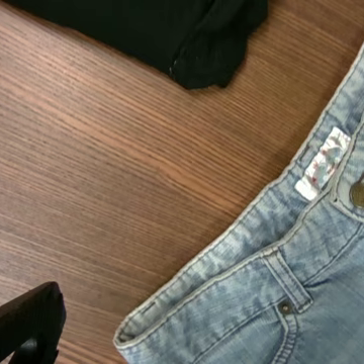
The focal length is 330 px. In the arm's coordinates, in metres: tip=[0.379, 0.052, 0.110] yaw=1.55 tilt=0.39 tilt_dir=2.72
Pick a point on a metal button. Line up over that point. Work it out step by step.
Metal button: pixel (361, 189)
Going straight down, the gripper lands at: (194, 215)
Error right in the image ≈ 0.117 m
Error up in the image ≈ 0.015 m
Image right, in the arm's axes = (cos(yaw), sin(yaw)) = (cos(1.55), sin(1.55)) = (0.021, 1.000)
Image up, in the arm's axes = (-sin(yaw), cos(yaw)) = (-1.000, 0.021)
Move = error right × image right + error up × image up = 0.117 × (0.021, 1.000) + 0.015 × (-1.000, 0.021) = (-0.013, 0.117) m
Goal = tip + move = (0.379, 0.052) + (-0.013, 0.117) = (0.366, 0.169) m
Length of the move = √((-0.013)² + 0.117²) = 0.118 m
Already lined up (within 0.02 m)? 0.118 ≥ 0.02, so no
